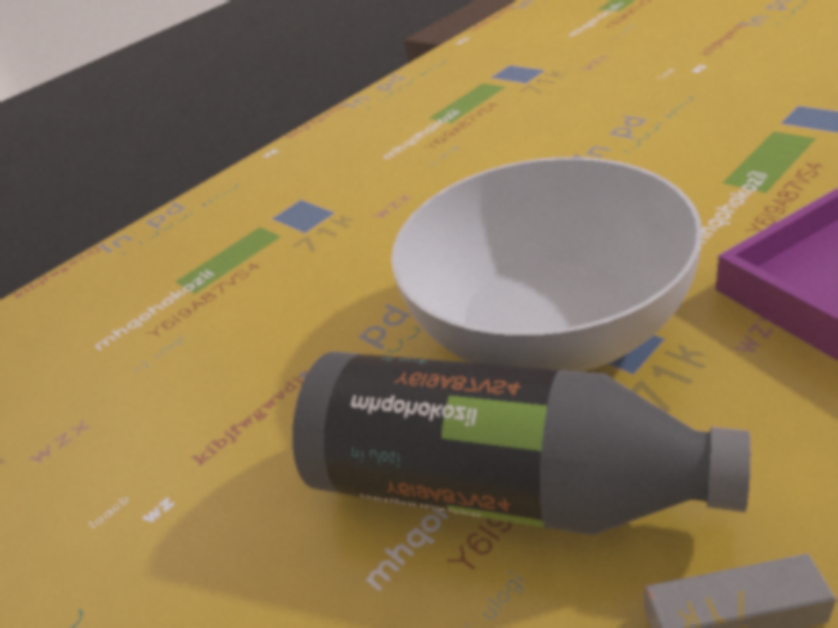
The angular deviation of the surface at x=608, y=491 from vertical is 21 degrees.
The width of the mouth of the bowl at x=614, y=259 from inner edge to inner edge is 14.9 centimeters.
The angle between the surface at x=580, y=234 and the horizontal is 47 degrees.
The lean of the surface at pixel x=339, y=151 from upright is 90 degrees.
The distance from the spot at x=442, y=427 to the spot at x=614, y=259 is 18.6 centimeters.
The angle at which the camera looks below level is 39 degrees.
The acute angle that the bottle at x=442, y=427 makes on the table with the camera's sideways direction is 18 degrees.
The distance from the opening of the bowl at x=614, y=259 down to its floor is 5.3 centimeters.
